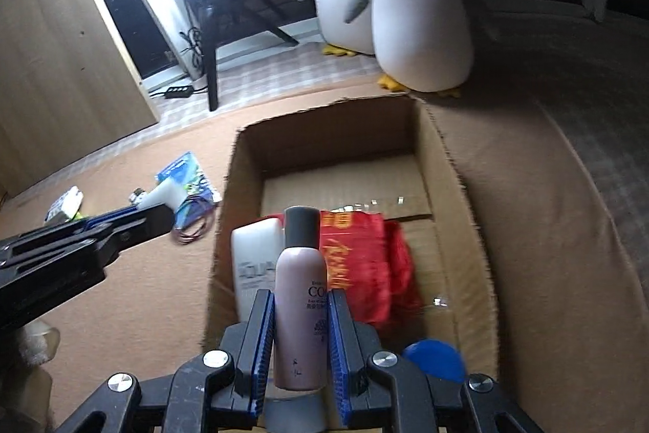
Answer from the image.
Counting pixel rows from the top of the image, which of the white bottle at [255, 262] or the blue lid at [434, 359] has the lower row index? Answer: The white bottle
Suppose the blue lid at [434, 359] slid a tiny bit right within the picture. Would its on-screen distance from the white bottle at [255, 262] grow? Answer: Yes
If the camera were pointing due south, would the blue lid at [434, 359] be east or west of the loose blue packet at [186, 169]? Answer: West
If the camera faces along -z, as in OpenGL, which would have the larger z coordinate, the pink bottle at [301, 297] or the loose blue packet at [186, 169]? Answer: The pink bottle
In a depth map coloured red for near and blue for far, would the loose blue packet at [186, 169] be bluer than the white bottle at [255, 262]? Answer: Yes
In top-left-origin pixel coordinates, is the y of the white bottle at [255, 262] minus the y of the loose blue packet at [186, 169] negative or positive? Answer: Positive
